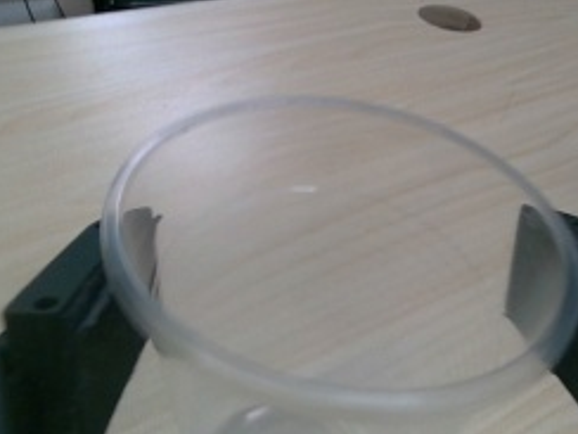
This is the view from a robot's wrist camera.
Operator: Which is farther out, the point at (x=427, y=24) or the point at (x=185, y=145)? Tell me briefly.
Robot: The farther one is the point at (x=427, y=24).
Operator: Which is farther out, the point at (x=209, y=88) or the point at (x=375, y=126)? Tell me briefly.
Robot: The farther one is the point at (x=209, y=88).
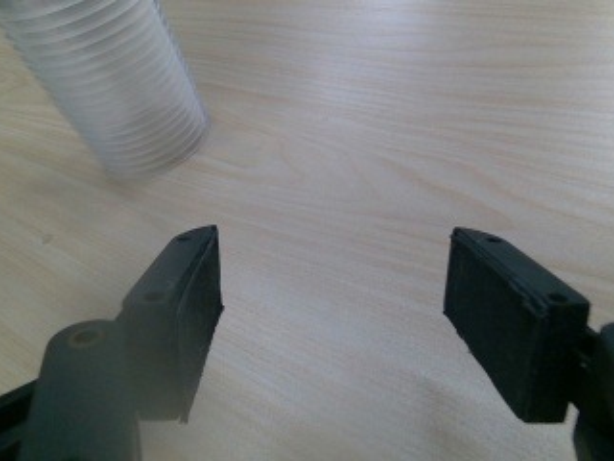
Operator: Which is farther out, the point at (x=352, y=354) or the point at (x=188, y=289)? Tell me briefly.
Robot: The farther one is the point at (x=352, y=354).
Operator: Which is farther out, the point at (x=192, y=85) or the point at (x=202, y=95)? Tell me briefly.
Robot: The farther one is the point at (x=202, y=95).
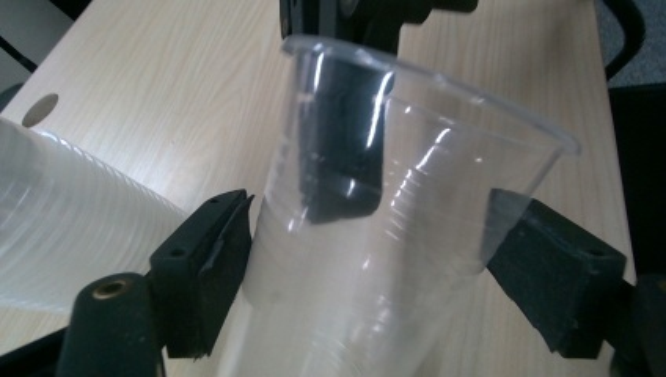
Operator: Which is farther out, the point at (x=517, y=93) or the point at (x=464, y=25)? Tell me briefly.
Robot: The farther one is the point at (x=464, y=25).
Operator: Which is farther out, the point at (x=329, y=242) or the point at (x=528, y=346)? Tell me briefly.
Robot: The farther one is the point at (x=528, y=346).
